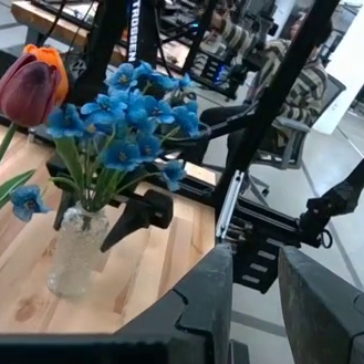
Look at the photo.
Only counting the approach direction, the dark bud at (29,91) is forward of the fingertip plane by 16cm.
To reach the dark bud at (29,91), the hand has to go left.
